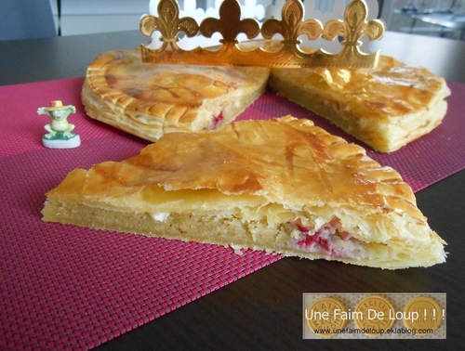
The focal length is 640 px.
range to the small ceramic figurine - 31.7 cm
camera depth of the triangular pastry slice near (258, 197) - 25.1 cm
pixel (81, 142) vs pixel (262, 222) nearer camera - Pixel (262, 222)
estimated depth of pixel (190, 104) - 34.2 cm
